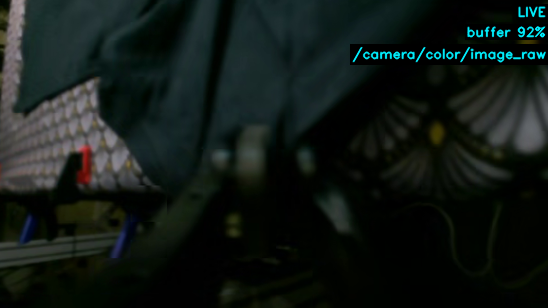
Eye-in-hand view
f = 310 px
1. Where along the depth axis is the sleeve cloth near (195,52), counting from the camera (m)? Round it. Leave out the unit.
0.15
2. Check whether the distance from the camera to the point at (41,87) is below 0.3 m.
No
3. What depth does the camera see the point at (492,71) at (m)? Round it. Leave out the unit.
0.08
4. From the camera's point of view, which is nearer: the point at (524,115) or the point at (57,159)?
point at (524,115)
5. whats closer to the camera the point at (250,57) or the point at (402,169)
point at (402,169)
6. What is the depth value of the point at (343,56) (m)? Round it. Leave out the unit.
0.11
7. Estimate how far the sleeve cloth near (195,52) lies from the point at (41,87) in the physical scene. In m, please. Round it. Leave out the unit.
0.36
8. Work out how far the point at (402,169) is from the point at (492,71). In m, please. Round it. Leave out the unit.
0.03
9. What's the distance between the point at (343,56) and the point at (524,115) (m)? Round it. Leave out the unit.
0.06
